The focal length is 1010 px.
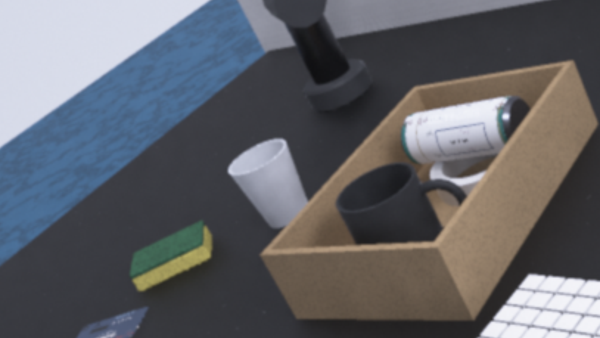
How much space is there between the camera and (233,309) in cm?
102.6

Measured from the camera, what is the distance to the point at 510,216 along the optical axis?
0.86m

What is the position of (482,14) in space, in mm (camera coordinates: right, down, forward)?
(269, -229, 1461)

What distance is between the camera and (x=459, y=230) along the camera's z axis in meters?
0.81

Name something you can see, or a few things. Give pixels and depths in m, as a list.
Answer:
- sponge (171,256): 1.152 m
- card (106,332): 1.115 m
- can (462,130): 0.967 m

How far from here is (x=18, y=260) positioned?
145.4 centimetres

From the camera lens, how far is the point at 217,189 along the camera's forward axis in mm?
1336

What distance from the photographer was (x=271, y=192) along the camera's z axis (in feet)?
3.66

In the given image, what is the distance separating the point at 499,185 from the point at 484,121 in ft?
0.36

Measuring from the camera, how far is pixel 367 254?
2.749 feet

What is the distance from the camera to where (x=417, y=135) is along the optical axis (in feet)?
3.30

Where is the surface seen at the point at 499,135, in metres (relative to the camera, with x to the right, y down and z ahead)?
(0.188, -0.032, 0.940)
